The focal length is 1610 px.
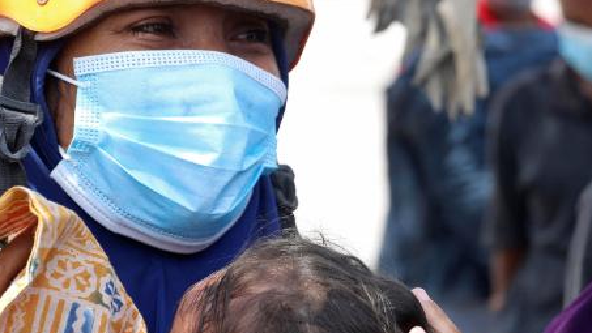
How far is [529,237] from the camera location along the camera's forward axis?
5.36m

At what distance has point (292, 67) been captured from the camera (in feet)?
8.88

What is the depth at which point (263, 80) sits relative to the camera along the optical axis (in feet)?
8.15

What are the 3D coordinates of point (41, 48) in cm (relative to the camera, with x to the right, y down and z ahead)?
(-38, -17, 244)

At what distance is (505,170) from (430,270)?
940 millimetres

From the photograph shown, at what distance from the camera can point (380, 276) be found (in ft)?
6.84

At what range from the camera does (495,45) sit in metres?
6.61

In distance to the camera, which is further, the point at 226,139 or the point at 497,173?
the point at 497,173

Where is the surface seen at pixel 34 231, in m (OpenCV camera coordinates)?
(-0.30, 0.08, 1.92)

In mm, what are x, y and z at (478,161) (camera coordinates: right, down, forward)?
(699, -21, 6144)

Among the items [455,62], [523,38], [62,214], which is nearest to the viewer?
[62,214]

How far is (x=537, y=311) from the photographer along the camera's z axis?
16.7ft

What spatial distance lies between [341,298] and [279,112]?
62 cm

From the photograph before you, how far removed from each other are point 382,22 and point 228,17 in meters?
1.28

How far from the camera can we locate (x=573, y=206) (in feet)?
16.9

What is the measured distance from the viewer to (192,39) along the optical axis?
7.98 ft

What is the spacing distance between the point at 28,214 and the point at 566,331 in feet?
2.76

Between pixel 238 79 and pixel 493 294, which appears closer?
pixel 238 79

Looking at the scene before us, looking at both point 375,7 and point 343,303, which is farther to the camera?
point 375,7

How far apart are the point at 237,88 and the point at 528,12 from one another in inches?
182

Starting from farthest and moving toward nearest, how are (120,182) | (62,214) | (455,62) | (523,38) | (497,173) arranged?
(523,38)
(497,173)
(455,62)
(120,182)
(62,214)

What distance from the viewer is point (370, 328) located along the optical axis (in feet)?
6.45

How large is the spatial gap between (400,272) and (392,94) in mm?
678
